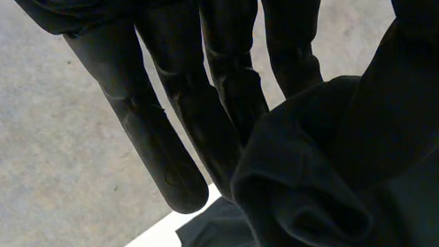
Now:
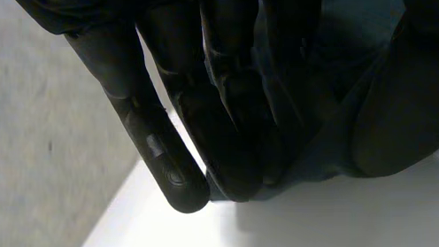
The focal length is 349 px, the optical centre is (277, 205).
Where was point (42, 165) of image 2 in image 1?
[105, 198]
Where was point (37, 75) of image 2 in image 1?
[128, 144]
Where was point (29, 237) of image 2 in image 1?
[76, 242]
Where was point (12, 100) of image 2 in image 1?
[107, 155]
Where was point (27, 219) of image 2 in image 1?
[80, 230]
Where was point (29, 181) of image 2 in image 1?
[93, 206]
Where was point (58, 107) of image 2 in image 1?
[132, 166]
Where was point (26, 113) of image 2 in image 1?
[111, 165]
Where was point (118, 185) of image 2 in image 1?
[147, 227]
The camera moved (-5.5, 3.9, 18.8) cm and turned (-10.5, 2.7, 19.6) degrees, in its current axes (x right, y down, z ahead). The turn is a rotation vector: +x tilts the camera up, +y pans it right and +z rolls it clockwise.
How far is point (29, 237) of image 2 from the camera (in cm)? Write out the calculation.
In image 1: (76, 242)
Lens distortion: small
Without the rotation = (76, 242) rotated by (10.5, -2.7, -19.6) degrees = (72, 248)
Shift in x = 72 - 29 = 43 px
Pixels from centre = 72 - 277 = -205 px
Depth = (focal length × move right - pixels from centre × move ahead) / shift = (349 × (-5.5) - (-205) × 18.8) / 43 = (-1919.5 - (-3854)) / 43 = 1934.5 / 43 = 45.0 cm
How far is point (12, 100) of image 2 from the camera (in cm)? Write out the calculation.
In image 1: (107, 155)
Lens distortion: small
Without the rotation = (107, 155) rotated by (10.5, -2.7, -19.6) degrees = (63, 154)
Shift in y = 154 - 100 = 54 px
Pixels from centre = 154 - 205 = -51 px
Depth = (focal length × move down - pixels from centre × move ahead) / shift = (349 × 3.9 - (-51) × 18.8) / 54 = (1361.1 - (-958.8)) / 54 = 2319.9 / 54 = 43.0 cm
